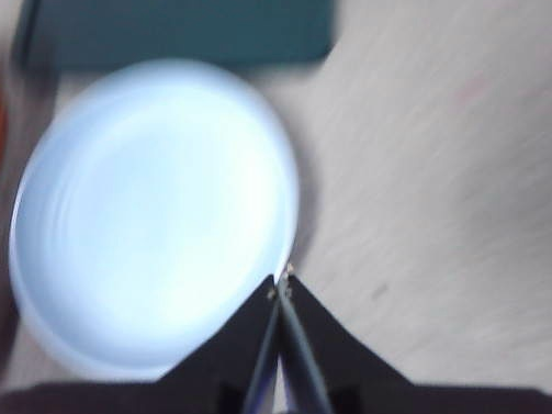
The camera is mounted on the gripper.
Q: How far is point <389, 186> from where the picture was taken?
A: Roughly 289 millimetres.
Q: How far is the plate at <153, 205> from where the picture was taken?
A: Roughly 338 millimetres.
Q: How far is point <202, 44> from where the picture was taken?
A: Roughly 343 millimetres.
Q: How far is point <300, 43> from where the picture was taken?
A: Roughly 319 millimetres.
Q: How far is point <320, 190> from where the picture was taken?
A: Roughly 302 millimetres.
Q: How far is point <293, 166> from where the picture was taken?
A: Roughly 310 millimetres.
